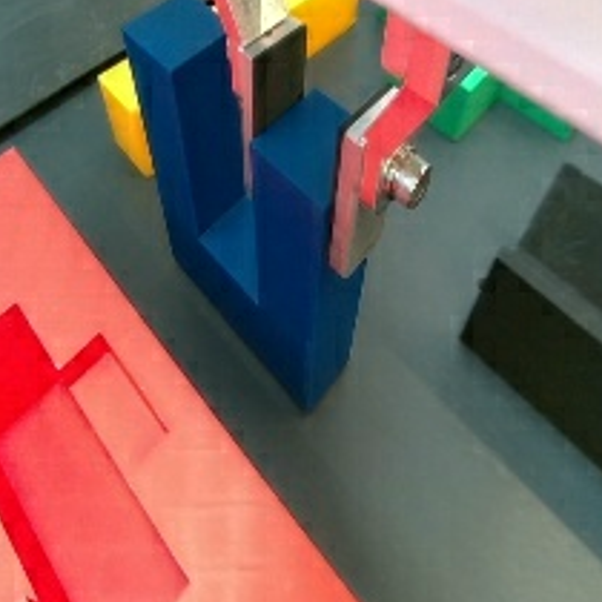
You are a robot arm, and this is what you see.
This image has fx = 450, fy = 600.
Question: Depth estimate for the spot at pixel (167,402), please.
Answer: 14.9 centimetres

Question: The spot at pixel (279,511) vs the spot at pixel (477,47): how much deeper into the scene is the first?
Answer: 6.9 centimetres

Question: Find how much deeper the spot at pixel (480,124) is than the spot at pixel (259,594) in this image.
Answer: 18.3 centimetres

